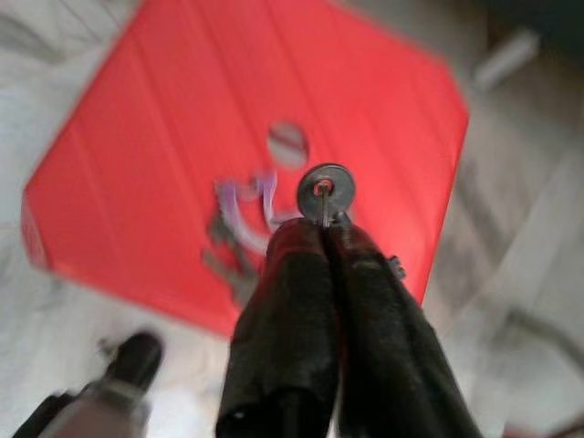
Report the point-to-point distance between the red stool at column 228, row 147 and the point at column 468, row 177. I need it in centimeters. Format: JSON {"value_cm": 75.3}
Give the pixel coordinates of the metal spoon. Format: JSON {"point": null}
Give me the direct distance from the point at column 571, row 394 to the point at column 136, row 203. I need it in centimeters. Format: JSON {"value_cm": 103.8}
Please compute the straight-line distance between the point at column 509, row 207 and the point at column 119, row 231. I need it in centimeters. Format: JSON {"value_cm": 89.1}
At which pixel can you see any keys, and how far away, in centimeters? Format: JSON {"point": [243, 285], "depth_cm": 22.7}
